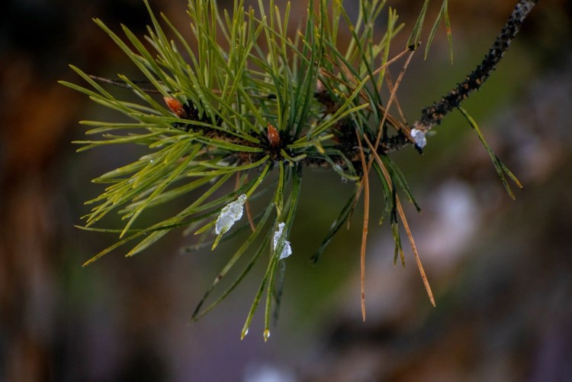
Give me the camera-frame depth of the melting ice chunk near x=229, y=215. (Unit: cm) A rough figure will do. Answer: 18
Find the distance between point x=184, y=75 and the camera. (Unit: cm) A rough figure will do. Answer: 18
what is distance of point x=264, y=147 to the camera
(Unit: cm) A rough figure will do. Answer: 19
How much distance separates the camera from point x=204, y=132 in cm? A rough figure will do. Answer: 19
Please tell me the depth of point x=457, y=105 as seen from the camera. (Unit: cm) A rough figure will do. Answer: 18
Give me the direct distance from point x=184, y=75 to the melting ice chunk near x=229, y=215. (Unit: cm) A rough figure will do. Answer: 4
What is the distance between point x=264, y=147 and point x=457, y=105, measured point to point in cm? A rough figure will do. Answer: 5
